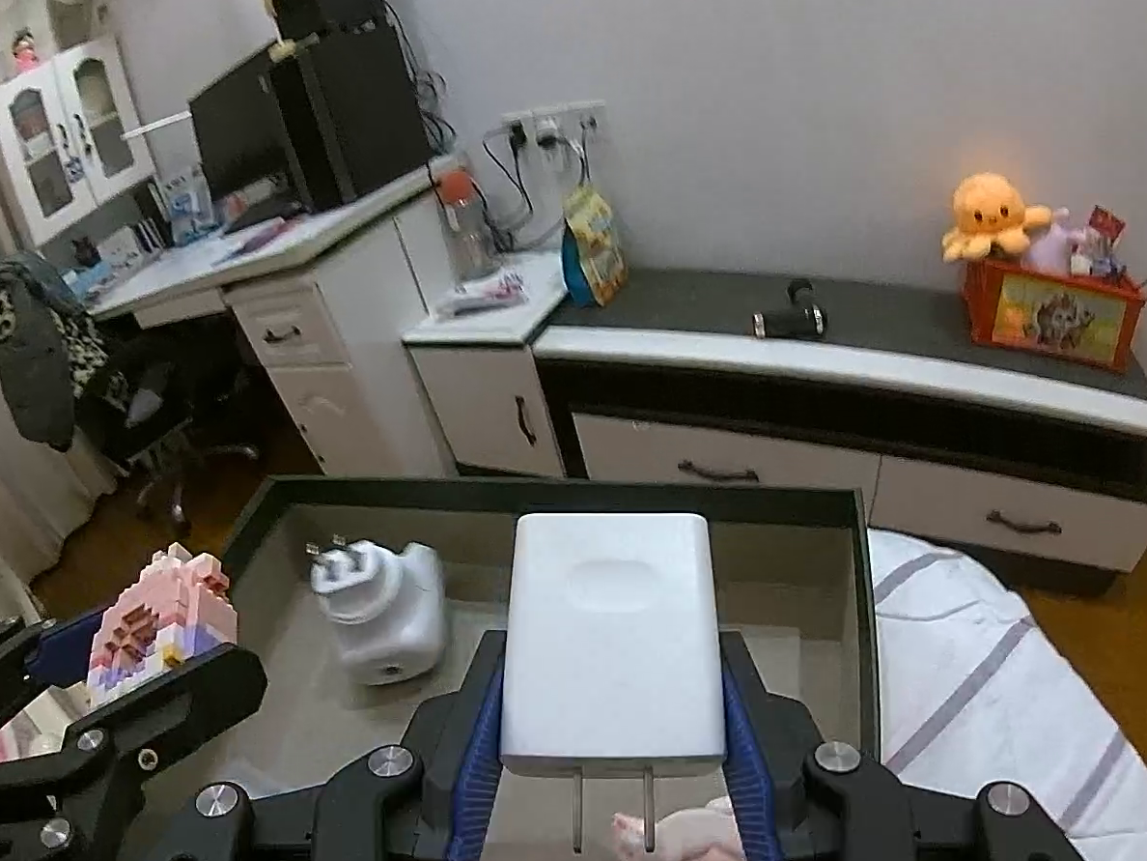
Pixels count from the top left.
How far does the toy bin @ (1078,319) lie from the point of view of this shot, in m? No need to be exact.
Depth: 0.75 m.
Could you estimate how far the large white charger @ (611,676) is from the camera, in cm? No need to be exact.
10 cm from the camera.
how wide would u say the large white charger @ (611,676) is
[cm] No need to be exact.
I'd put it at 4 cm.
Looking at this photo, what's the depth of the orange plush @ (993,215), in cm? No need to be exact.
Looks like 75 cm.
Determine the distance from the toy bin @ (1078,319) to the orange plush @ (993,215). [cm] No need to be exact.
Estimated: 23 cm.
